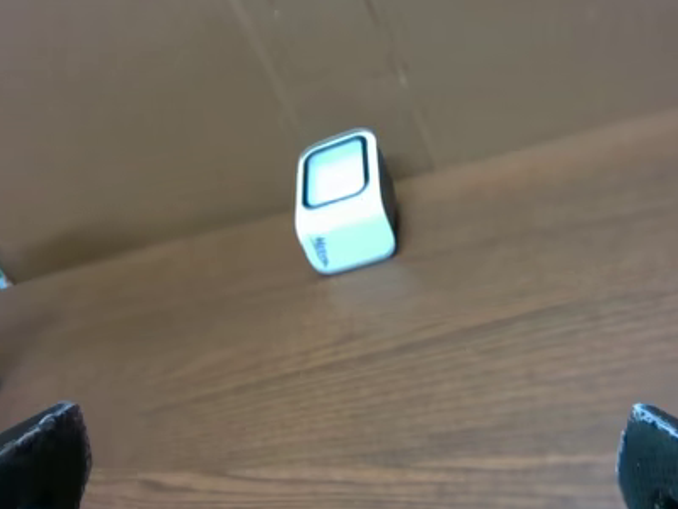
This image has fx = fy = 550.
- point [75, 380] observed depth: 59.7 cm
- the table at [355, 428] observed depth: 37.7 cm
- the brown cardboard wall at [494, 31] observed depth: 53.3 cm
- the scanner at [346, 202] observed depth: 51.5 cm
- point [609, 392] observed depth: 31.4 cm
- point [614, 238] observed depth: 41.4 cm
